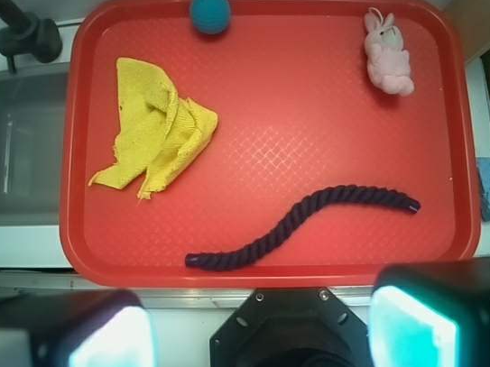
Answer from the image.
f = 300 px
How far does the pink plush rabbit lie from the point of view of this shot? Roughly 27.2 centimetres from the viewpoint.
Depth estimate for the red tray, please. It's 27.2 centimetres away.
Give your best guess for how wide the pink plush rabbit is. Around 3.7 centimetres, I'd say.
